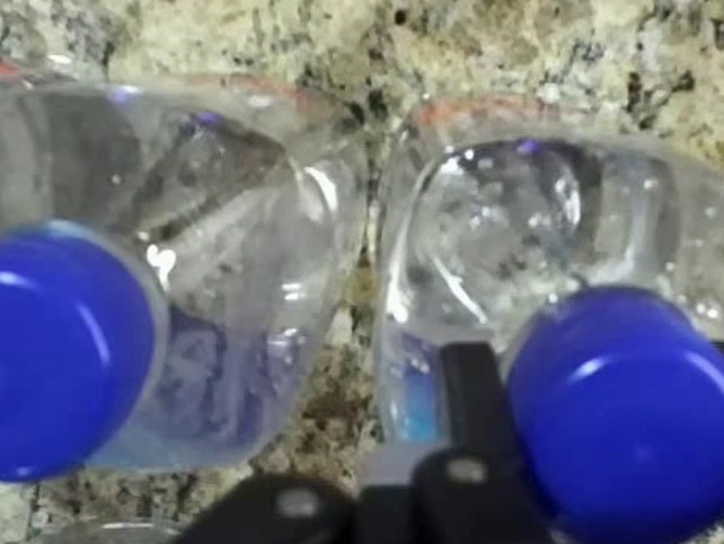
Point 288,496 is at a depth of 12 centimetres.
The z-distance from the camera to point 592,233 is 18 centimetres.
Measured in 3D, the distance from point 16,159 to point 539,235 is 8 centimetres.
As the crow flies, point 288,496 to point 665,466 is 5 centimetres.
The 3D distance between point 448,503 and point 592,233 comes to 8 centimetres.
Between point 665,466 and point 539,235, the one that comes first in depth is point 665,466.
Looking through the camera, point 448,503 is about 12 centimetres away.
